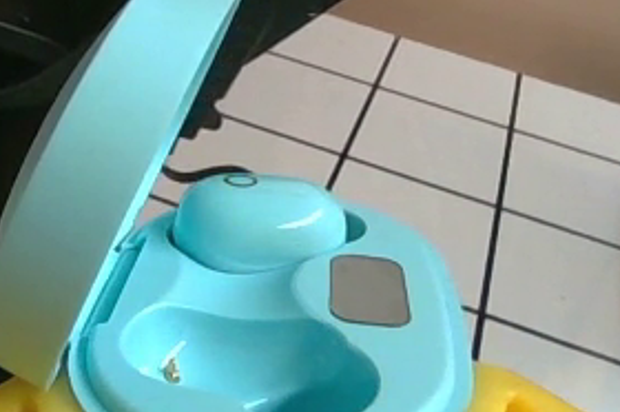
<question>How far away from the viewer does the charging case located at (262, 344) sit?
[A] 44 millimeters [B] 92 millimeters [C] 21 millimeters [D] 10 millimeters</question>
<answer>B</answer>
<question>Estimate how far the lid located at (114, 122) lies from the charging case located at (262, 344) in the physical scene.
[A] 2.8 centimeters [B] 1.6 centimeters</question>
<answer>A</answer>
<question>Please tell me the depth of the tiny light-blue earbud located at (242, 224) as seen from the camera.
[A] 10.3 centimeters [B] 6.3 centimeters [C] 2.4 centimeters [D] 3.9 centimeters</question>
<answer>A</answer>
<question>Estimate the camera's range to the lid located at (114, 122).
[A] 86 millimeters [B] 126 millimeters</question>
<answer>A</answer>
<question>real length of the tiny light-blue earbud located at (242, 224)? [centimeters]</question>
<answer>2.1 centimeters</answer>
